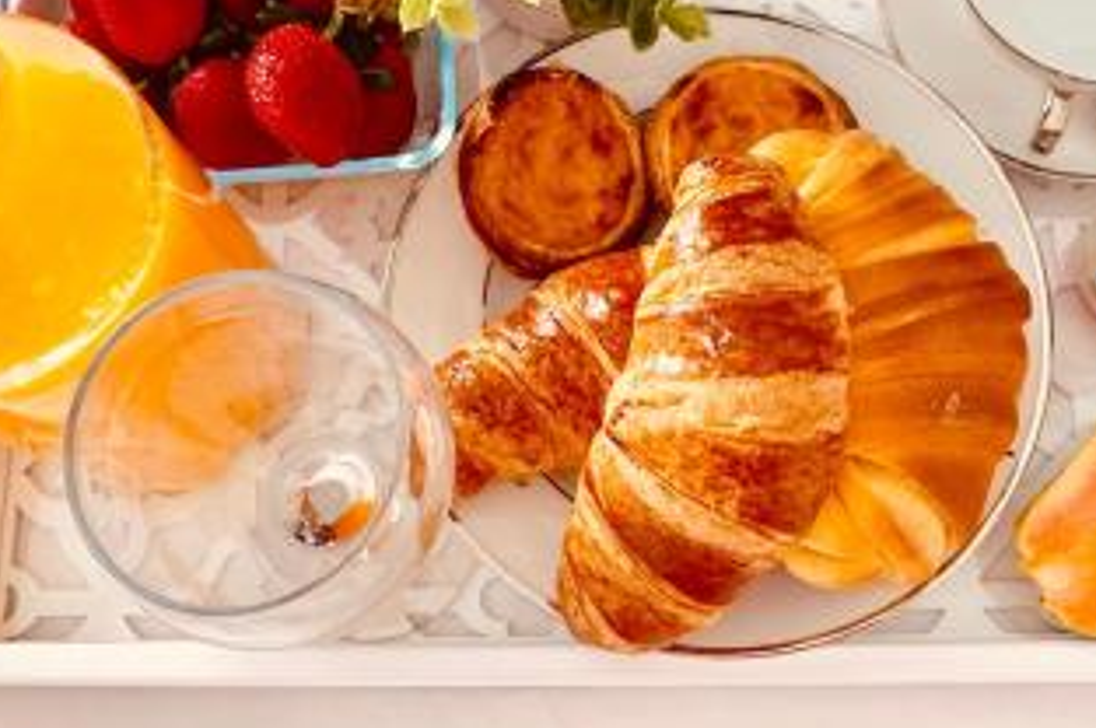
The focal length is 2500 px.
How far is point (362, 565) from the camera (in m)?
0.721
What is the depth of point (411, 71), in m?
0.821
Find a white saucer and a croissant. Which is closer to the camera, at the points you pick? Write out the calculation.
White saucer: pixel (996, 68), depth ≈ 84.3 cm
Croissant: pixel (709, 414), depth ≈ 73.5 cm
Depths: 73.5 < 84.3
Answer: croissant
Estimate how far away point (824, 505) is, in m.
0.756
